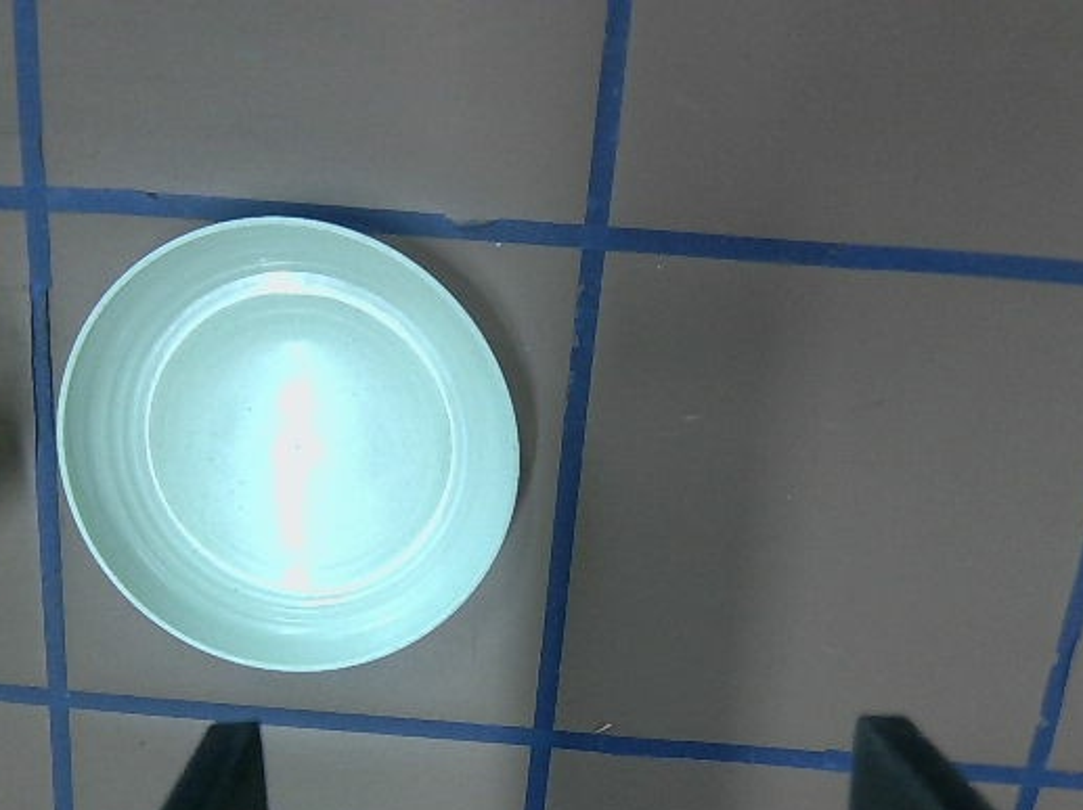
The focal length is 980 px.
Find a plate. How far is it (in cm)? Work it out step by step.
Position in the image: (290, 448)
Edges: (121, 278), (453, 609)
Apparent span = sqrt((453 - 121)^2 + (609 - 278)^2) = 469 px
True span ≈ 19.4 cm
Depth = focal length * true span / apparent span = 980 * 19.4 / 469 = 40.5 cm
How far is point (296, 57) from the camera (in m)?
0.392
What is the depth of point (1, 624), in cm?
46.5
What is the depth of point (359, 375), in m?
0.419
